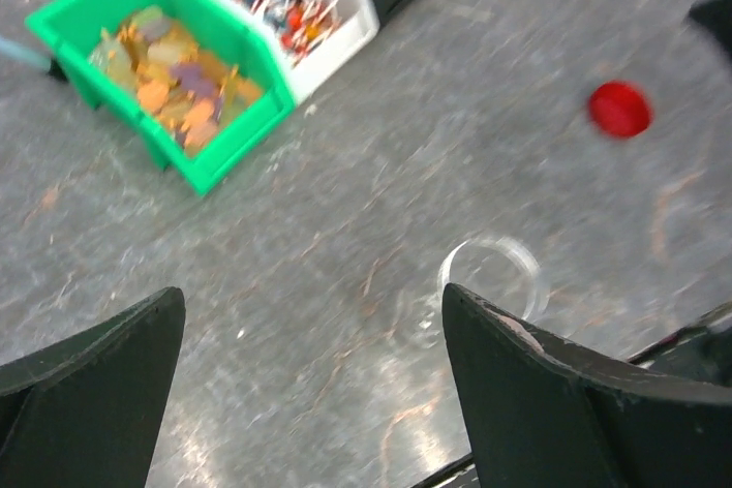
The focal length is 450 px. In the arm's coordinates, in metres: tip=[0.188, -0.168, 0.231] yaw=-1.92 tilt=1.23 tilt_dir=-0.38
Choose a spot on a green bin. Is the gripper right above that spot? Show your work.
Green bin: at (67, 23)
Where the gripper would land: (285, 359)
Offset right in the picture ≈ -0.183 m
Offset up in the picture ≈ 0.252 m
Picture right, in the arm's axes = (cos(yaw), sin(yaw)) = (cos(-1.92), sin(-1.92)) = (-0.342, -0.940)
Picture up, in the arm's axes = (-sin(yaw), cos(yaw)) = (0.940, -0.342)
Move = offset right * picture right + offset up * picture up = -0.183 * (-0.342, -0.940) + 0.252 * (0.940, -0.342) = (0.299, 0.086) m
New position = tip + move = (0.188, -0.168) + (0.299, 0.086) = (0.487, -0.082) m
Length of the move = sqrt(0.299^2 + 0.086^2) = 0.311 m
Lined up (within 0.02 m)? 0.311 >= 0.02, so no
